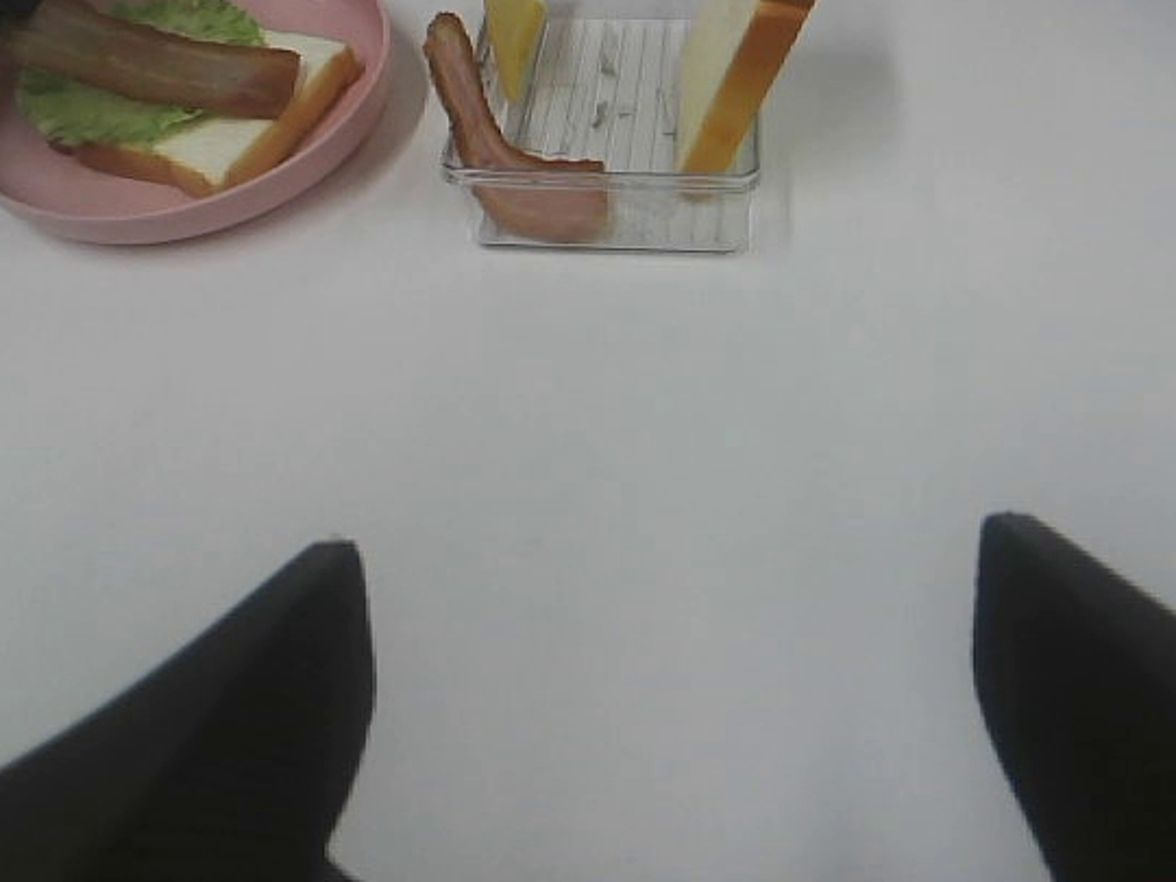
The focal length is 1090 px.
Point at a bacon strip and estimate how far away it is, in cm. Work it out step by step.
Pixel: (129, 59)
Edge pixels: (136, 97), (155, 30)
Span in the image = sqrt((155 - 136)^2 + (97 - 30)^2) = 70 px
Real span: about 3.2 cm
Distance from the camera = focal length * real span / span in the image = 1090 * 3.2 / 70 = 49.8 cm
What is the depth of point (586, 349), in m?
0.445
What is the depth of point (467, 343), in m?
0.449
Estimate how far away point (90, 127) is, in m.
0.502
